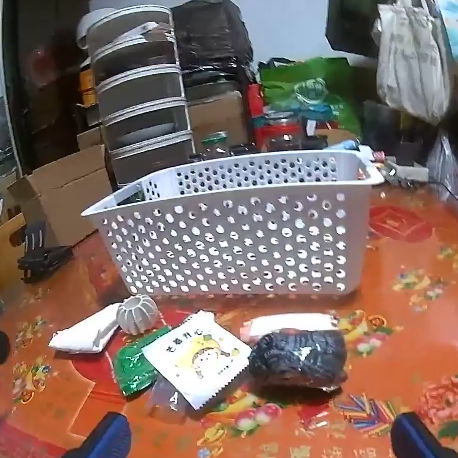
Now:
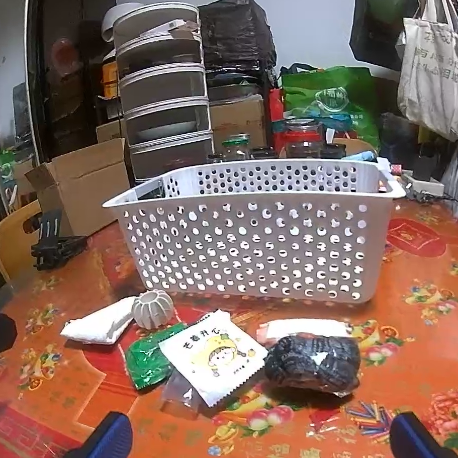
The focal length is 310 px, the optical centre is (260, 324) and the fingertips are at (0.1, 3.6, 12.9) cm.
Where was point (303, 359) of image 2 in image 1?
[287, 356]
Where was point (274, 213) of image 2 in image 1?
[252, 209]
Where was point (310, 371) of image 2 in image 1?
[294, 367]
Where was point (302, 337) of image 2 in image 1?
[285, 332]
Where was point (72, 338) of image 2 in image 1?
[59, 348]
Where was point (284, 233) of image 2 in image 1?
[264, 228]
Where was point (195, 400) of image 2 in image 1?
[181, 404]
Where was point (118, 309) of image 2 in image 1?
[104, 316]
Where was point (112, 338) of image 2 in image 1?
[99, 346]
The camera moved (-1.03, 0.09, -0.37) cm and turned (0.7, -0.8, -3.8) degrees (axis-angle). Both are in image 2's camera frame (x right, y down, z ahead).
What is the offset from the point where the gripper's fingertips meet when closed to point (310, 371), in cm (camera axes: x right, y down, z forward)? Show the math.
Same point in image 1: (294, 367)
Lens distortion: small
Without the rotation = (294, 367) rotated by (-0.7, 0.8, 3.8) degrees = (295, 373)
Disparity in x = 295 - 310 = -15 px
Pixels from centre = 295 - 260 = 35 px
Depth = (focal length × move right - pixels from centre × move ahead) / disparity = (310 × (-1.03) - 35 × (-0.37)) / (-15) = (-319.3 - (-12.95)) / (-15) = -306.35 / (-15) = 20.4 cm
Right of the camera = (x - centre x) × depth / focal length = (310 - 260) × 20.4 / 310 = 3.3 cm
Down from the camera = (y - centre y) × depth / focal length = (371 - 324) × 20.4 / 310 = 3.1 cm
Offset = (right, down, depth) - fingertips = (3.3, 3.1, 20.4) - (0.1, 3.6, 12.9) = (3.2, -0.5, 7.5) cm
Between the fingers? no
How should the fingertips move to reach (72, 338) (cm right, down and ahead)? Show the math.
Same point in image 1: (59, 348)
Lens distortion: too large to triangulate
Depth by eye ≈ 29.2 cm
Right of the camera ≈ -20.5 cm
Down from the camera ≈ 1.4 cm
Offset = (right, down, depth) - fingertips = (-20.5, 1.4, 29.2) - (0.1, 3.6, 12.9) = (-20.6, -2.2, 16.3) cm
Between the fingers? no
